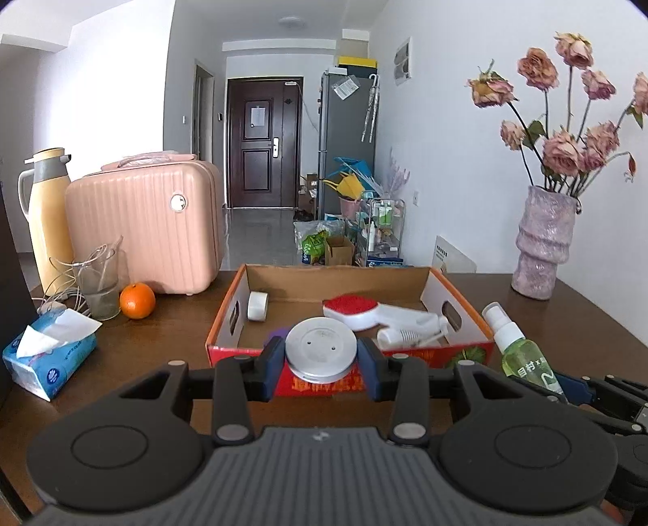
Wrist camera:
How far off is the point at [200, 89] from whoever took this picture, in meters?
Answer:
The depth is 3.156 meters.
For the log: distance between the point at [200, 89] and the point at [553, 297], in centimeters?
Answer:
About 410.7 centimeters.
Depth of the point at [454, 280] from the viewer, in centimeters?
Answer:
The camera is 63.9 centimeters from the point at [454, 280].
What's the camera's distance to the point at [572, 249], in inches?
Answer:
About 25.0 inches from the camera.
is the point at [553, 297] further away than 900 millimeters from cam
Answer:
no
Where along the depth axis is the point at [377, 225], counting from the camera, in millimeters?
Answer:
Depth: 2029 millimeters.
